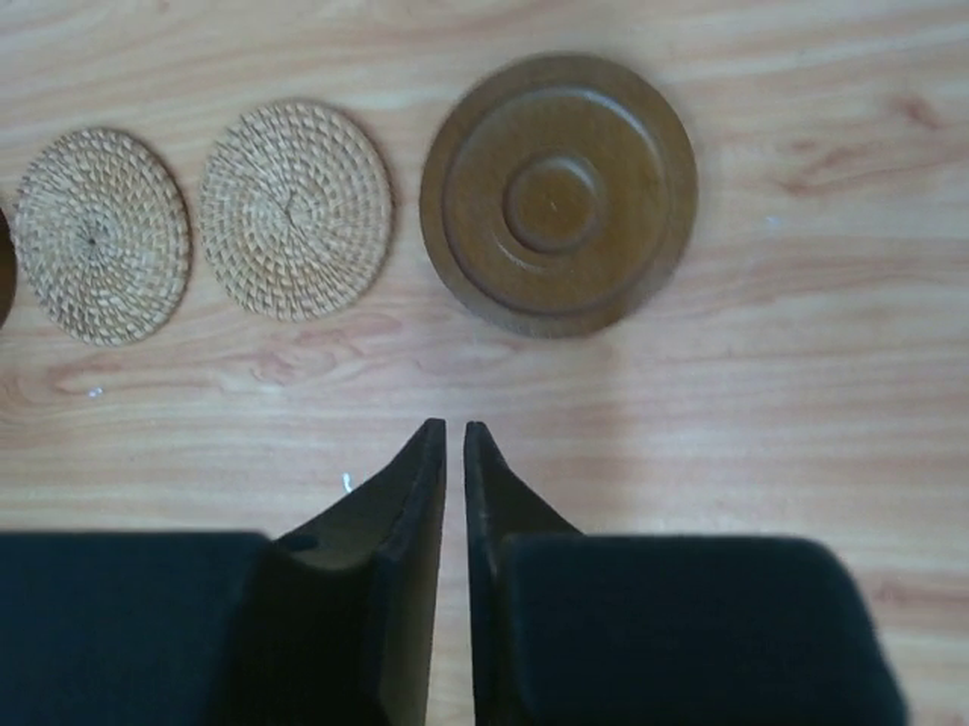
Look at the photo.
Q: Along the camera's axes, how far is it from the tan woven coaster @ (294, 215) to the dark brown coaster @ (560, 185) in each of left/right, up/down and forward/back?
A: Right by 11.6 cm / up by 0.4 cm / back by 3.1 cm.
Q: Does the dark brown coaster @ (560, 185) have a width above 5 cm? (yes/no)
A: Yes.
